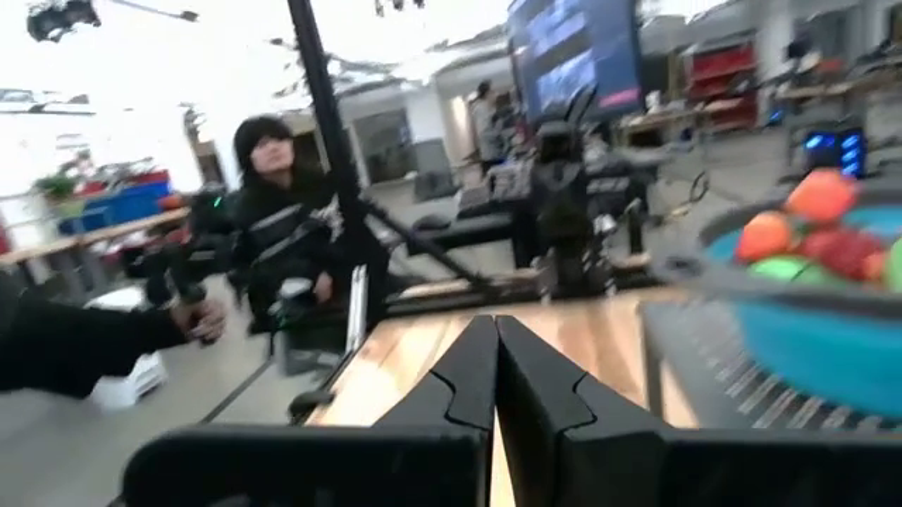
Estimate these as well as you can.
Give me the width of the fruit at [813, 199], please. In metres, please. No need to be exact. 0.03 m
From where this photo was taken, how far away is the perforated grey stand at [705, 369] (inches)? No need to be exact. 11 in
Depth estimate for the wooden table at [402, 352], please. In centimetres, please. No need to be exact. 71 cm
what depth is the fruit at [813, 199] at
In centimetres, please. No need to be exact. 27 cm
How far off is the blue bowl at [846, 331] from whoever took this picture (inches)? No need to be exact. 8 in
